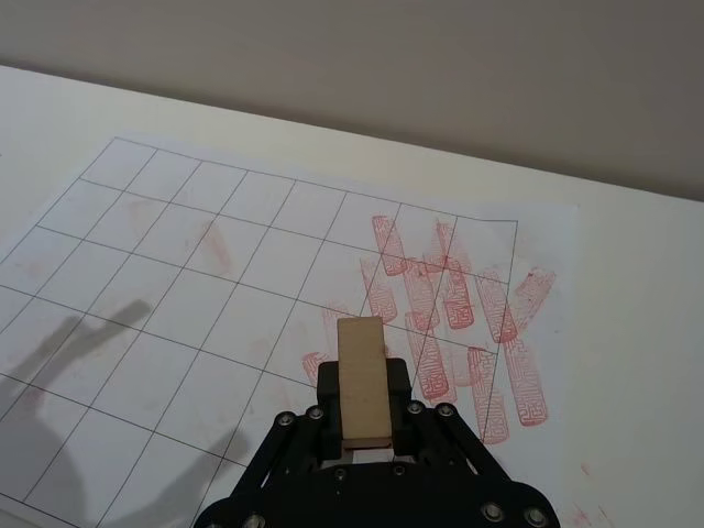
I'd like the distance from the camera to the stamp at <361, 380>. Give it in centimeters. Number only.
16.0
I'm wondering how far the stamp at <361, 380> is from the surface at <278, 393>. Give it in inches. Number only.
2.0
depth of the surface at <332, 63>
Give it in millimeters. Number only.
259
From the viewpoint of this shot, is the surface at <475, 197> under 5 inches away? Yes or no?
no
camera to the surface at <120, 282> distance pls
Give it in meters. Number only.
0.228
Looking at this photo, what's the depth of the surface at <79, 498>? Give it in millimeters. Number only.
175
